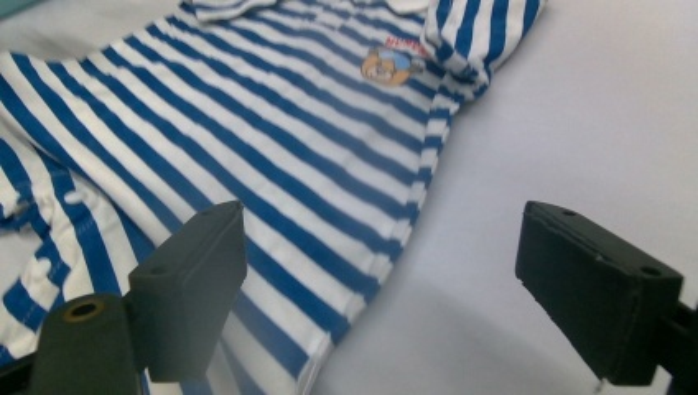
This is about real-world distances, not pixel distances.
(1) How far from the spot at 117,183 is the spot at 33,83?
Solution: 13.4 cm
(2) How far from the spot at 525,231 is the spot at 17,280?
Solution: 21.6 cm
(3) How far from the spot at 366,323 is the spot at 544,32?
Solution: 20.5 cm
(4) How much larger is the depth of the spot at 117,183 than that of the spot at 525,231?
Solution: 9.2 cm
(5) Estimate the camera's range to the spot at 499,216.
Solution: 14.9 cm
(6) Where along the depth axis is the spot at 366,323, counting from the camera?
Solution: 13.5 cm
